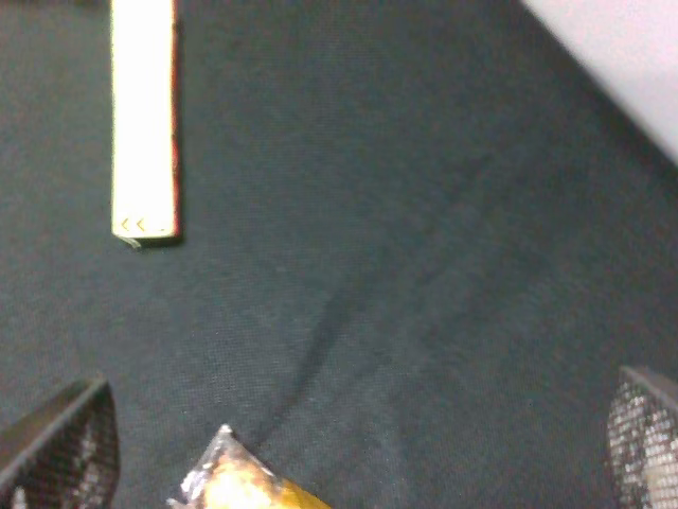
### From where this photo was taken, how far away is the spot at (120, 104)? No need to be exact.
approximately 35 centimetres

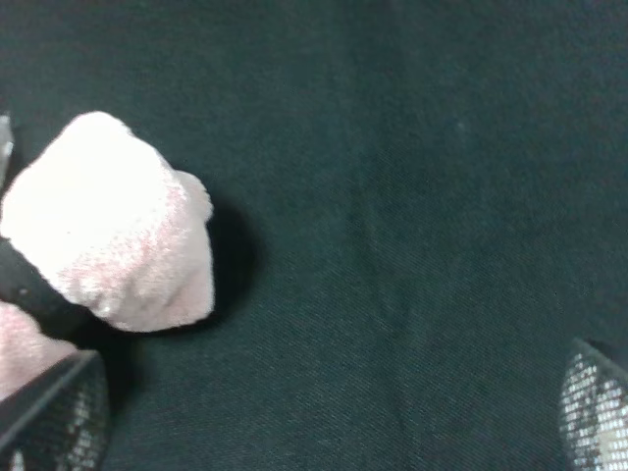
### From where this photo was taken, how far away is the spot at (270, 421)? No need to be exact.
approximately 32 centimetres

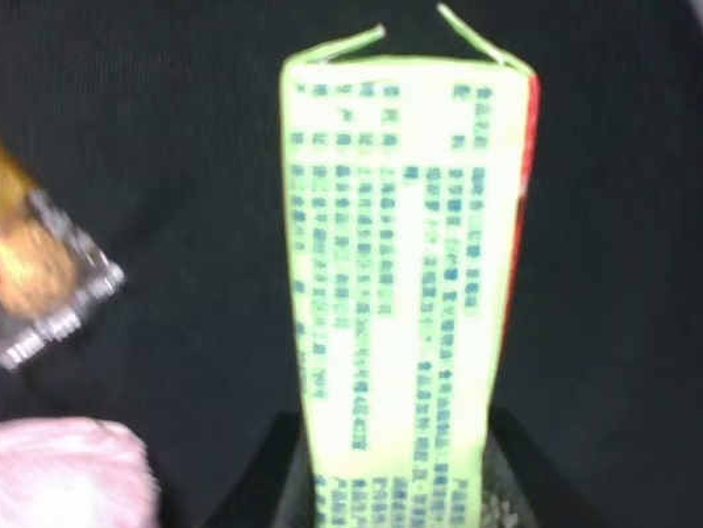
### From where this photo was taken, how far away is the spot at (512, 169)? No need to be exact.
approximately 9 centimetres

